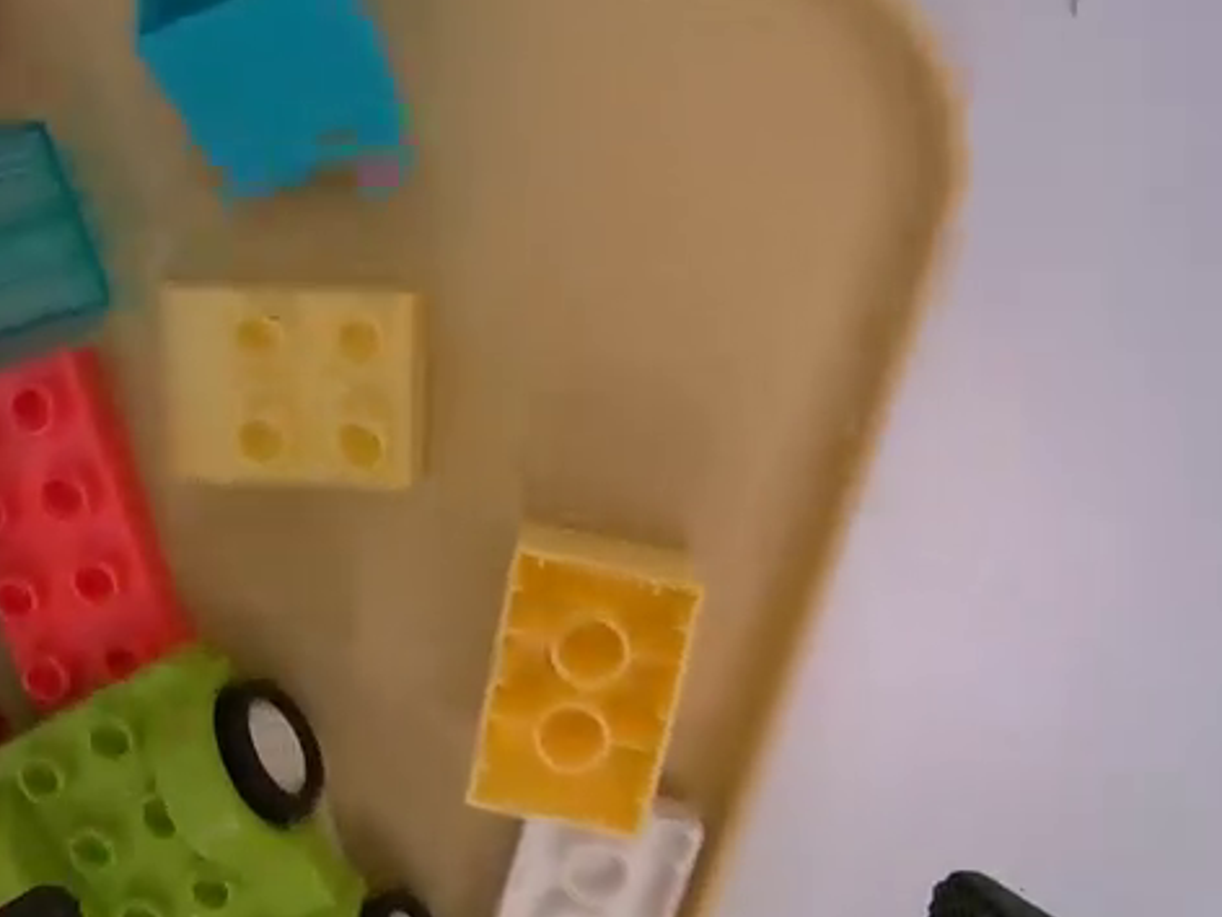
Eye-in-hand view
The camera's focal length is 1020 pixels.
How long does the yellow-orange block at pixel (586, 674) measure from end to end? Roughly is fine. 5 centimetres
Please work out how wide the pale yellow block at pixel (291, 389) is. Roughly is fine. 4 centimetres
What depth does the camera see the red block at pixel (55, 521) at? Roughly is fine. 18 centimetres
What's the actual width across the yellow-orange block at pixel (586, 674)? Roughly is fine. 3 centimetres
